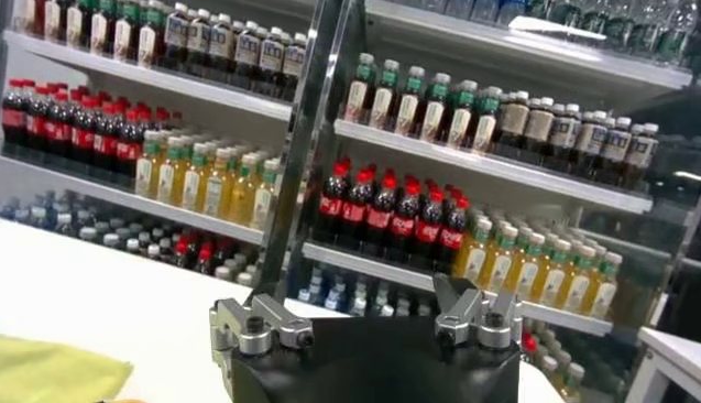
Could you tell me how far apart the spot at pixel (x=22, y=15) and the spot at pixel (x=678, y=131) really are? -> Straight line: 186.7 cm.
The spot at pixel (x=473, y=228) to the spot at pixel (x=372, y=224), how far? -> Around 28.9 cm.
Let me check the distance from the spot at pixel (x=431, y=270) to the spot at pixel (x=380, y=226). -> Close to 19.5 cm.
Depth reading at the spot at pixel (x=380, y=226)? -> It's about 103.2 cm away.
